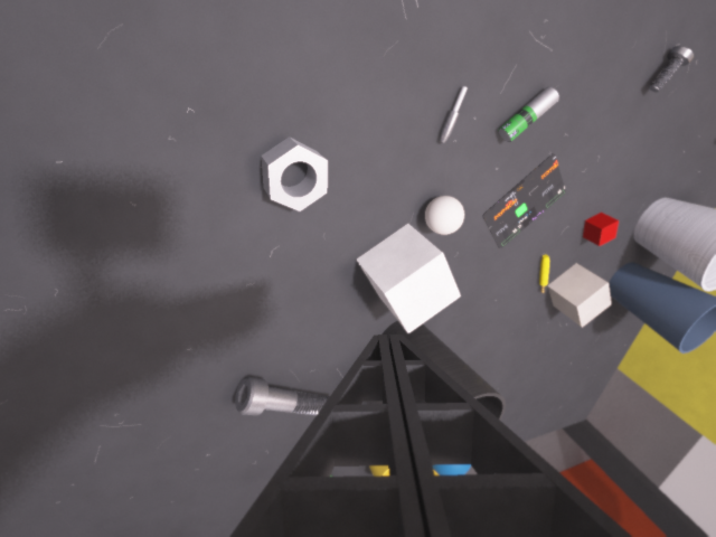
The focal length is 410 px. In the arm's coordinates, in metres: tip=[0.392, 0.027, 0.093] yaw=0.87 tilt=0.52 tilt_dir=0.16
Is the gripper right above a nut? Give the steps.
Nut: at (305, 186)
Where the gripper would land: (282, 197)
Offset right in the picture ≈ 0.019 m
Offset up in the picture ≈ 0.001 m
Picture right, in the arm's axes = (cos(yaw), sin(yaw)) = (cos(0.87), sin(0.87)) = (0.645, 0.764)
Picture up, in the arm's axes = (-sin(yaw), cos(yaw)) = (-0.764, 0.645)
Move = offset right × picture right + offset up × picture up = 0.019 × (0.645, 0.764) + 0.001 × (-0.764, 0.645) = (0.011, 0.015) m
New position = tip + move = (0.392, 0.027) + (0.011, 0.015) = (0.403, 0.042) m
Distance to move = √(0.011² + 0.015²) = 0.019 m
Lined up (within 0.02 m)? 0.019 < 0.02, so yes
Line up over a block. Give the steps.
Block: at (410, 276)
Where the gripper would land: (282, 197)
Offset right in the picture ≈ 0.080 m
Offset up in the picture ≈ -0.066 m
Picture right, in the arm's axes = (cos(yaw), sin(yaw)) = (cos(0.87), sin(0.87)) = (0.645, 0.764)
Picture up, in the arm's axes = (-sin(yaw), cos(yaw)) = (-0.764, 0.645)
Move = offset right × picture right + offset up × picture up = 0.080 × (0.645, 0.764) + (-0.066) × (-0.764, 0.645) = (0.102, 0.019) m
New position = tip + move = (0.392, 0.027) + (0.102, 0.019) = (0.494, 0.046) m
Distance to move = √(0.102² + 0.019²) = 0.104 m
Lined up to begin with (within 0.02 m)? 0.104 ≥ 0.02, so no
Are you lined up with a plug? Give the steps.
Plug: at (452, 118)
Where the gripper would land: (282, 197)
Offset right in the picture ≈ 0.137 m
Offset up in the picture ≈ 0.032 m
Picture right, in the arm's axes = (cos(yaw), sin(yaw)) = (cos(0.87), sin(0.87)) = (0.645, 0.764)
Picture up, in the arm's axes = (-sin(yaw), cos(yaw)) = (-0.764, 0.645)
Move = offset right × picture right + offset up × picture up = 0.137 × (0.645, 0.764) + 0.032 × (-0.764, 0.645) = (0.064, 0.125) m
New position = tip + move = (0.392, 0.027) + (0.064, 0.125) = (0.456, 0.152) m
Distance to move = √(0.064² + 0.125²) = 0.140 m
Lined up (within 0.02 m)? 0.140 ≥ 0.02, so no
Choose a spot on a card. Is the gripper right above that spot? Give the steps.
Card: at (525, 201)
Where the gripper would land: (282, 197)
Offset right in the picture ≈ 0.235 m
Offset up in the picture ≈ -0.058 m
Picture right, in the arm's axes = (cos(yaw), sin(yaw)) = (cos(0.87), sin(0.87)) = (0.645, 0.764)
Picture up, in the arm's axes = (-sin(yaw), cos(yaw)) = (-0.764, 0.645)
Move = offset right × picture right + offset up × picture up = 0.235 × (0.645, 0.764) + (-0.058) × (-0.764, 0.645) = (0.196, 0.142) m
New position = tip + move = (0.392, 0.027) + (0.196, 0.142) = (0.588, 0.169) m
Distance to move = √(0.196² + 0.142²) = 0.242 m
Lined up (within 0.02 m)? 0.242 ≥ 0.02, so no
